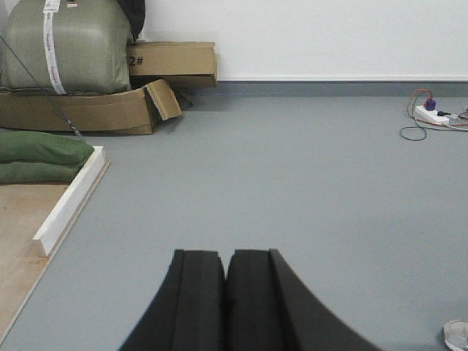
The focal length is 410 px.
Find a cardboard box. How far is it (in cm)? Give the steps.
Position in the image: (184, 63)
Edges: (171, 85), (172, 42)
Span in pixels = sqrt((172 - 171)**2 + (85 - 42)**2) = 43 px
Actual span ~ 24.6 cm
Distance = focal length * actual span / span in pixels = 410 * 24.6 / 43 = 234.6 cm
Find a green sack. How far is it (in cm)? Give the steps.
Position in the image: (12, 145)
Edges: (31, 161), (33, 132)
Span in pixels = sqrt((33 - 31)**2 + (161 - 132)**2) = 29 px
Actual span ~ 12.8 cm
Distance = focal length * actual span / span in pixels = 410 * 12.8 / 29 = 181.0 cm
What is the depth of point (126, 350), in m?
0.09
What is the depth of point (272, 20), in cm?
241.7
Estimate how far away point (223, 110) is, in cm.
249.8
